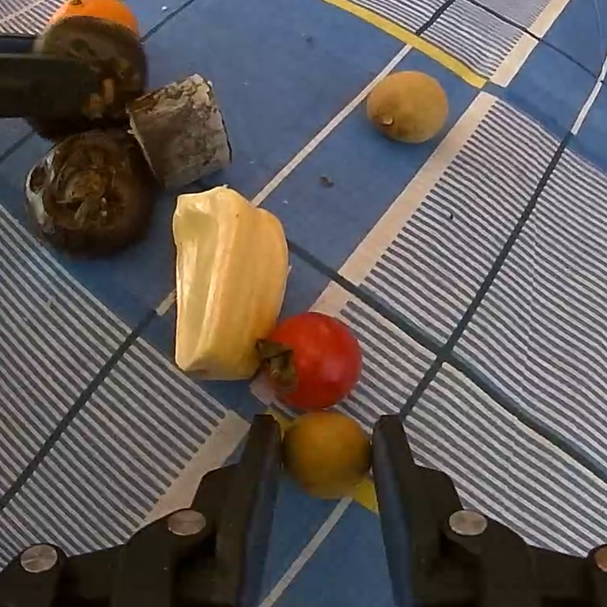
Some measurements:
Q1. Which of the small yellow fruit at pixel [324, 445] or the small tan round fruit at pixel [407, 108] has the larger y coordinate if y increases upward in the image?
a) the small tan round fruit
b) the small yellow fruit
A1. a)

Q2. If the photo is revealed on screen with a downward wipe, which of the small yellow fruit at pixel [324, 445] or the small tan round fruit at pixel [407, 108] shows up first?
a) the small tan round fruit
b) the small yellow fruit
A2. a)

